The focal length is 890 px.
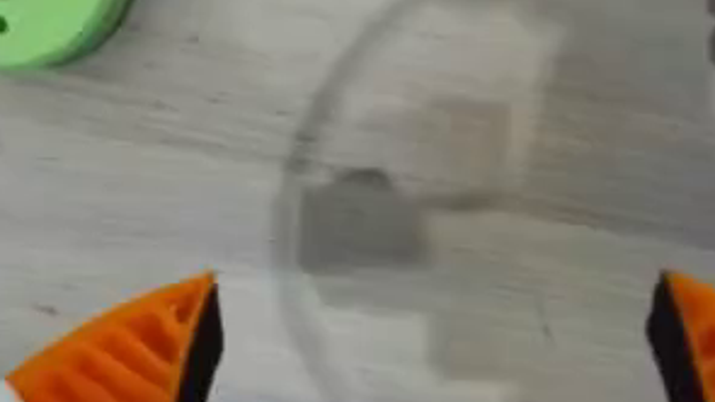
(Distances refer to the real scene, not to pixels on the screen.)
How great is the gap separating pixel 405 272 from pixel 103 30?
0.475 feet

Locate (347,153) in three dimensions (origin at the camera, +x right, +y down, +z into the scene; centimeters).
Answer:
(-0.3, -1.8, 34.6)

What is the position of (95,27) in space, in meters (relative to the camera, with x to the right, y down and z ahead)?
(-0.094, -0.062, 0.332)

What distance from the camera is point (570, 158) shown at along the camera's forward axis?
33.6 cm

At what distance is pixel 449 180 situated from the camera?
13.50 inches

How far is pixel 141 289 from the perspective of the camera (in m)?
0.365

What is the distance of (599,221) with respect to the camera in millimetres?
338

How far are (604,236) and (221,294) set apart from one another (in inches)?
6.07

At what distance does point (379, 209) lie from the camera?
34.8cm

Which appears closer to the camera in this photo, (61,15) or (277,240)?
(61,15)

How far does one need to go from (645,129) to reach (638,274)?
0.057 meters

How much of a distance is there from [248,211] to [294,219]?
0.060 ft

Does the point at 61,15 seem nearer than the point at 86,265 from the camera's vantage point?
Yes

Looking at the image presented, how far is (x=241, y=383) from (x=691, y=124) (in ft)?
0.678

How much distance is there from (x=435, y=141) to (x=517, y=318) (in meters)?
0.078

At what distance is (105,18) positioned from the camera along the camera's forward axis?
33.3 cm

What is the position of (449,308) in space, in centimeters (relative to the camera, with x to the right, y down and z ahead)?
(3.7, 4.3, 35.1)

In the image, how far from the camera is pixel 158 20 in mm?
346

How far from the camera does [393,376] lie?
35.9 centimetres

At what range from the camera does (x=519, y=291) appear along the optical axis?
0.347 m
